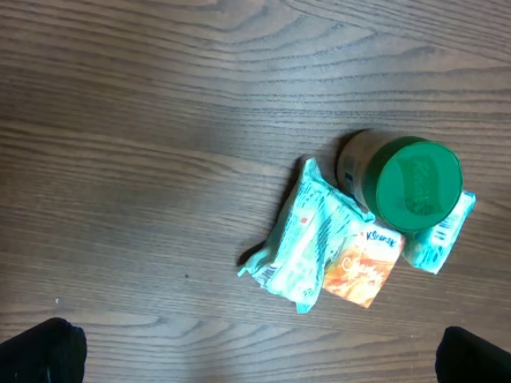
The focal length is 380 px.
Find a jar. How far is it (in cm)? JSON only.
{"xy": [414, 179], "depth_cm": 25.7}
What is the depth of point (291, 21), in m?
0.29
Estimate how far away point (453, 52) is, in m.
0.32
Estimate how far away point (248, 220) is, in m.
0.34
